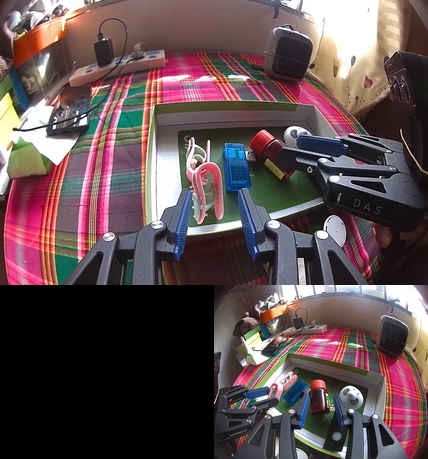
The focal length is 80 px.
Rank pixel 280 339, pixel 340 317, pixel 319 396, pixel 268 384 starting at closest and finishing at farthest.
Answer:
1. pixel 319 396
2. pixel 268 384
3. pixel 280 339
4. pixel 340 317

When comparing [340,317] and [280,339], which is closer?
[280,339]

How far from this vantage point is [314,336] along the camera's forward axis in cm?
33.9

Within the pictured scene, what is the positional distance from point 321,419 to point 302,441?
5.6 centimetres

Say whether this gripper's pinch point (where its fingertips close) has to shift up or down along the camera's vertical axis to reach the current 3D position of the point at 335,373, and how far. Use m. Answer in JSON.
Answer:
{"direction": "up", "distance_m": 0.040}

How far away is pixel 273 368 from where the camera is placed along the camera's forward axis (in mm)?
180

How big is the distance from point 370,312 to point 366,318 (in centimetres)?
4.5

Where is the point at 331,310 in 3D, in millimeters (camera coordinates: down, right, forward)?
(-377, 61, 371)

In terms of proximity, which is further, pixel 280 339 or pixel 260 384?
pixel 280 339

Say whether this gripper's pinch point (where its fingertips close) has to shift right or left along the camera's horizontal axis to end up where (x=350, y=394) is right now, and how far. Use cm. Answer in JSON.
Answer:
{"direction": "right", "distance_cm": 4.7}

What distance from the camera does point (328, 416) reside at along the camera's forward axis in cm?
12.8

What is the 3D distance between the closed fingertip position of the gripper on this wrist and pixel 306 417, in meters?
0.05

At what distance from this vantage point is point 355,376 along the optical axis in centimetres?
15.7

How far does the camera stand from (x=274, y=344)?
0.32 meters

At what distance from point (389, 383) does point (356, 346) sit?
0.543 feet

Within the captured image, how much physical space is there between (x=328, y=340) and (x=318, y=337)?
5.6cm

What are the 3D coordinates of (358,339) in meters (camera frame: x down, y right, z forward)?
(-0.141, 0.153, 0.287)

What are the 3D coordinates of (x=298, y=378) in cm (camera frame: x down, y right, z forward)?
(0.9, -5.0, 19.0)

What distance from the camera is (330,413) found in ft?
0.43

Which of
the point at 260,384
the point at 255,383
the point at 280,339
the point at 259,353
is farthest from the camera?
the point at 280,339

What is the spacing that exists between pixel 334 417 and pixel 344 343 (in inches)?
9.54

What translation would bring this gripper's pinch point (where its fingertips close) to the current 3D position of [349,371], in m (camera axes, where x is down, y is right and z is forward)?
(-0.042, 0.057, 0.028)

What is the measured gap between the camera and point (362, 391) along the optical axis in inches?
5.72

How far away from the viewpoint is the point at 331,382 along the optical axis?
170 millimetres

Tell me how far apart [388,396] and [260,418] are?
0.29m

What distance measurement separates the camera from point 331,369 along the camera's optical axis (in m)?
0.17

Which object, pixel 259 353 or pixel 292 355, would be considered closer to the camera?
pixel 292 355
